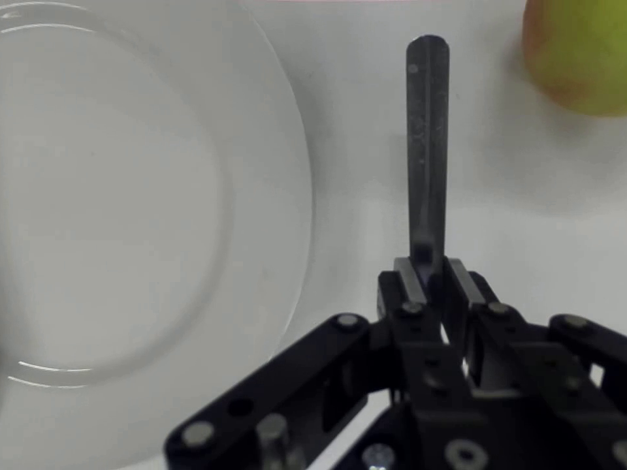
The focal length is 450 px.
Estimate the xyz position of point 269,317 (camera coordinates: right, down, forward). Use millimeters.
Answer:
(-19, 36, 198)

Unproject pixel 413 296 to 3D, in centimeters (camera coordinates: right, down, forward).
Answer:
(3.1, 1.9, 13.5)

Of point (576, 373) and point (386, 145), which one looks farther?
point (386, 145)

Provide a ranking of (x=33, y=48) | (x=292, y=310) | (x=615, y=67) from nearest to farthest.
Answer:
(x=615, y=67) < (x=292, y=310) < (x=33, y=48)

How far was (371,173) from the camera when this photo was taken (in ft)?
0.678

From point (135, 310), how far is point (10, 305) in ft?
0.210

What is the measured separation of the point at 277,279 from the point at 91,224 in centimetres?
9.7

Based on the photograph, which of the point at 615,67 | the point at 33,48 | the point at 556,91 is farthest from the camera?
the point at 33,48

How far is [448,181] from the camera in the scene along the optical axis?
202 millimetres

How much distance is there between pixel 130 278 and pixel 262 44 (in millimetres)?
124

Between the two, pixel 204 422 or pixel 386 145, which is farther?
pixel 386 145

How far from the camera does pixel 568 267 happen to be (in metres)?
0.197

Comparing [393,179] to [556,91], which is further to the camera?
[393,179]

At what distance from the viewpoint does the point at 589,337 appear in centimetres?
10.9

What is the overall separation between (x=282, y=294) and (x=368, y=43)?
0.119 meters

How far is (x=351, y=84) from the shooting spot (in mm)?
204

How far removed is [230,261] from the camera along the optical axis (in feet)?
0.678

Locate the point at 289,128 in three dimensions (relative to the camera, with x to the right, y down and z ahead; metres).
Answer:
(-0.010, -0.044, 0.187)

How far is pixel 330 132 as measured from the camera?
0.682 ft

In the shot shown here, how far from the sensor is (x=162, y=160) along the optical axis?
0.697 ft

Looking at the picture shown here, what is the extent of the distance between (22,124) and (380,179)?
6.74 inches

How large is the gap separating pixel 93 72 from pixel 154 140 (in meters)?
0.042

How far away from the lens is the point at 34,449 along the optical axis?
224 mm
